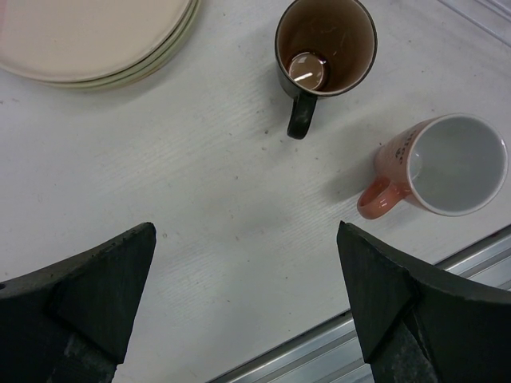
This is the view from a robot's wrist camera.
**Question:** Which way should the camera pan to bring the dish rack @ (490, 15) to the centre of the view, right or left?
A: right
B: left
**Answer:** A

**Question:** Going to the brown cup @ (325, 37) and then back again, does the gripper move rightward first, in the camera's view?
A: no
B: yes
**Answer:** B

